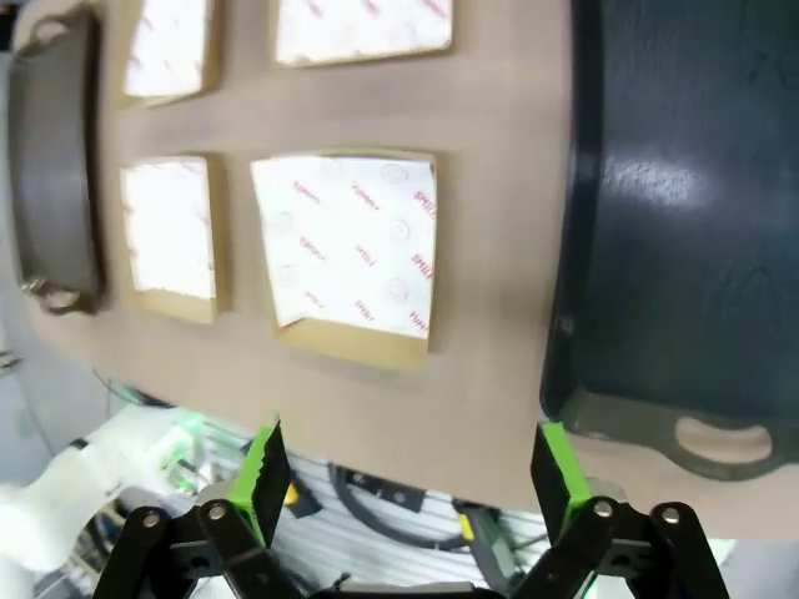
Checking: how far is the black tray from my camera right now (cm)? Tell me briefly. The black tray appears at a camera distance of 23.4 cm.
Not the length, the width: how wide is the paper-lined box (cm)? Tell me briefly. The true width of the paper-lined box is 12.4 cm.
